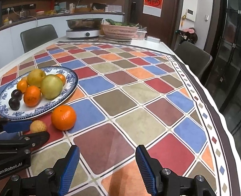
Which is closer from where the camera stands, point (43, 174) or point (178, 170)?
point (43, 174)

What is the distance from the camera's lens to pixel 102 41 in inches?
27.93

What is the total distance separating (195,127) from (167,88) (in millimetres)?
136

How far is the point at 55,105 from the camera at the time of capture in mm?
198

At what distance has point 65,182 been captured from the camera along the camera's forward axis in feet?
0.210

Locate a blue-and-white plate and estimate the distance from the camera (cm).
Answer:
(69, 91), 23.5 cm

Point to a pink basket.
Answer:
[119,30]

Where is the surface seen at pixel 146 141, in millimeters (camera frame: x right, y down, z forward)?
(42, 67, 183)

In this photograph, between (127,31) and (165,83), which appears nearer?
(165,83)

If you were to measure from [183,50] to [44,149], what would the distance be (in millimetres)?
879

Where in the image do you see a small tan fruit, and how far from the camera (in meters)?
(38,127), 0.150 meters

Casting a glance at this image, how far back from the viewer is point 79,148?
15.7cm

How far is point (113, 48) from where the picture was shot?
0.572m

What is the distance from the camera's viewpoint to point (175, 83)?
0.367m

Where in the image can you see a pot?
(84, 24)

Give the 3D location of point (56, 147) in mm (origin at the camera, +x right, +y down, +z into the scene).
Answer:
(-92, 70, 150)

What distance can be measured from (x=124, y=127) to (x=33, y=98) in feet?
0.579

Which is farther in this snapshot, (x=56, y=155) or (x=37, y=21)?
(x=37, y=21)

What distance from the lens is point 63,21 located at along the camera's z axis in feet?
4.902

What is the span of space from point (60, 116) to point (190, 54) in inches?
30.14

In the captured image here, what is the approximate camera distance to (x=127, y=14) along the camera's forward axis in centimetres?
183.3
